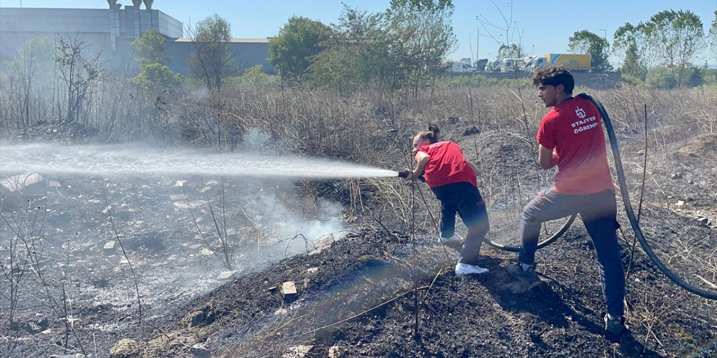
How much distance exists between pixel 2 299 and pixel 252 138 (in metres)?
4.59

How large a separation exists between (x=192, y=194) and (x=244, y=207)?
0.94 meters

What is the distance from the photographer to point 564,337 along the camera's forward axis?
12.2ft

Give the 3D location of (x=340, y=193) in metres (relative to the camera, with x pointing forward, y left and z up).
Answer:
(7.94, 0.26, -0.21)

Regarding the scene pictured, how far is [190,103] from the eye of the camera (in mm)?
12188

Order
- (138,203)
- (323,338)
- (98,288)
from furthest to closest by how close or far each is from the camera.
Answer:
(138,203), (98,288), (323,338)

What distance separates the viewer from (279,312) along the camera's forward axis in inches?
153

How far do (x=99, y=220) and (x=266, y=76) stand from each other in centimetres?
1007

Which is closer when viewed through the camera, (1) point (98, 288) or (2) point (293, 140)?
(1) point (98, 288)

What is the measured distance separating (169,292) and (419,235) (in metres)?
2.59

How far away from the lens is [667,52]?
25.0m

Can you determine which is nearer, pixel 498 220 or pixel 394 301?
pixel 394 301

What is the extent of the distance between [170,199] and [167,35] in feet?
165

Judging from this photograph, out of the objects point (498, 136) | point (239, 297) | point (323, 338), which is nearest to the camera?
point (323, 338)

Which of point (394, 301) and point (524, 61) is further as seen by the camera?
point (524, 61)

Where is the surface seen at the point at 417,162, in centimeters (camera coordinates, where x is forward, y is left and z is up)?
(474, -50, 14)

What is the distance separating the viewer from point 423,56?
17562mm

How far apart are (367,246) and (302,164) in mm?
3761

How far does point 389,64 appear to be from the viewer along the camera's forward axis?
17.0 m

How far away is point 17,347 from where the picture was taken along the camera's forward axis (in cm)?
426

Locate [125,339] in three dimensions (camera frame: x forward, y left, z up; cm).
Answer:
(400, 167, -115)

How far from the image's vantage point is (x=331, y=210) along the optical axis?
7.68 meters

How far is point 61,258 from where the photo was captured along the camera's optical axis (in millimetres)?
6426
